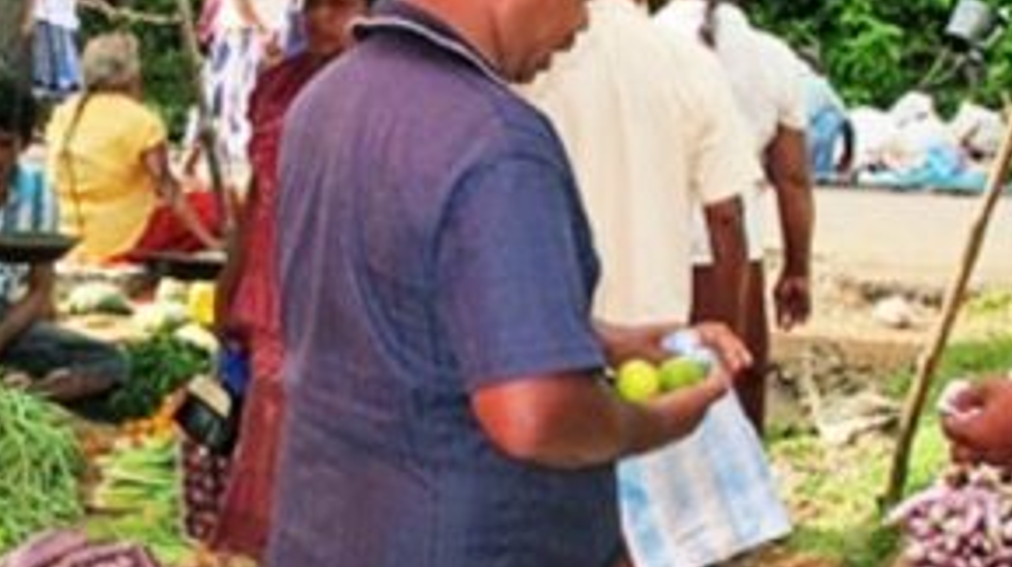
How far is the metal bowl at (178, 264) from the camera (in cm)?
864.1
